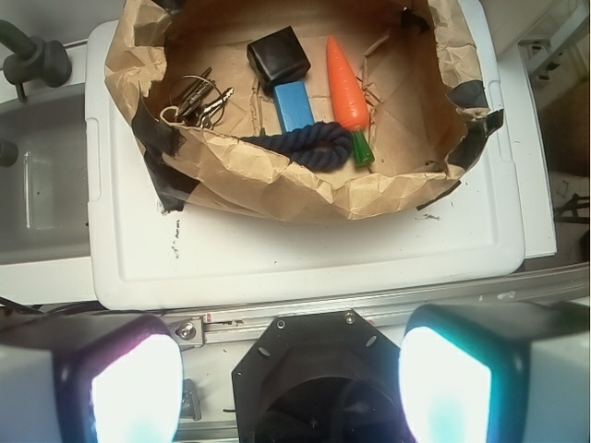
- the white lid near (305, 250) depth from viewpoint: 11.0 inches
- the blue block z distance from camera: 10.8 inches
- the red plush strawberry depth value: not in the image
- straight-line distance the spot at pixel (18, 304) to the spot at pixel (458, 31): 17.5 inches
